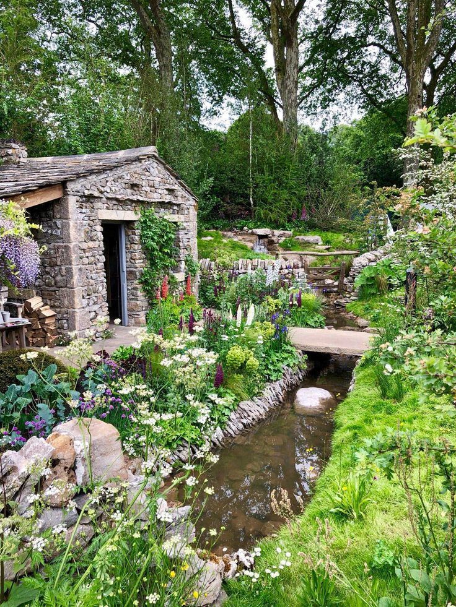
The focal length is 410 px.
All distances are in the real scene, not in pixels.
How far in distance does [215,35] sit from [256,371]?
65.2 feet

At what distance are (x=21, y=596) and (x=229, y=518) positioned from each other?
2384 mm

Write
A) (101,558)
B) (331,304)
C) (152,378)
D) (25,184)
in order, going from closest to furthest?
(101,558) → (152,378) → (25,184) → (331,304)

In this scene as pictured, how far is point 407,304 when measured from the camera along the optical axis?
19.9ft

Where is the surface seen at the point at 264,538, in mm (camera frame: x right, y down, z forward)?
(330, 2142, 3697)

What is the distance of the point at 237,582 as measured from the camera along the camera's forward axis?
3.01 metres

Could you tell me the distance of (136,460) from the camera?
4.43 metres

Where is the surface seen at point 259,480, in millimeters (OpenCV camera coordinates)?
(360, 2039, 4676)

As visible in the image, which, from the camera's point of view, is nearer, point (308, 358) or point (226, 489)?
point (226, 489)

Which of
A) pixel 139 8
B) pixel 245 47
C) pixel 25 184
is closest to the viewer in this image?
pixel 25 184

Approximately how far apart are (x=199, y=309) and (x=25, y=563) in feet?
24.4

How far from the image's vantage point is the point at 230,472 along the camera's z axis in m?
4.84

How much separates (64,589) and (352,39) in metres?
23.5

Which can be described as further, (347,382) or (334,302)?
(334,302)

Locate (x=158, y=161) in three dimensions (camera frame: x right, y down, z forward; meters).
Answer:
(-1.61, -3.28, 9.41)

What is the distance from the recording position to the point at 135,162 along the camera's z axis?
341 inches

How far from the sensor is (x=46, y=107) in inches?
464

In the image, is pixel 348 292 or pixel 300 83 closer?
pixel 348 292

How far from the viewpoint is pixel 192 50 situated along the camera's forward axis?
20.2 m

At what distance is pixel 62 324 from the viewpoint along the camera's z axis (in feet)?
24.7

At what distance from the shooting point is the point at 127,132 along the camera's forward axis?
1202 centimetres

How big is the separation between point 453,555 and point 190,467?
4.81ft

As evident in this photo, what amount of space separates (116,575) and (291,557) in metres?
1.53
